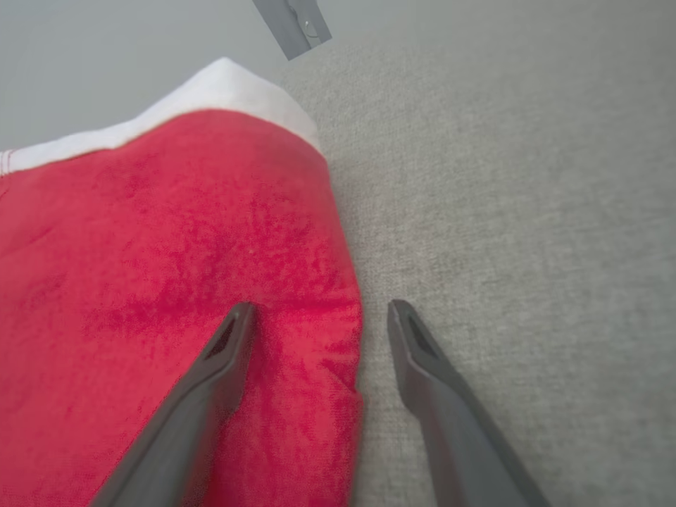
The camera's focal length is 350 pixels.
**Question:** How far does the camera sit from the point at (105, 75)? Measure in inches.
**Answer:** approx. 23.0 inches

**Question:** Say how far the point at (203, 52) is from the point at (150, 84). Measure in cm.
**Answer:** approx. 12.7 centimetres

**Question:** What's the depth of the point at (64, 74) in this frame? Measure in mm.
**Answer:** approx. 585 millimetres

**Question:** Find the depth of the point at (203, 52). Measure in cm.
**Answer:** approx. 54.2 centimetres

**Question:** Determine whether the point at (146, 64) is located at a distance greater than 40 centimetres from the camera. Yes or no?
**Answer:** yes

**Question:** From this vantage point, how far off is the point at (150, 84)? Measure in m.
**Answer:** approx. 0.595 metres

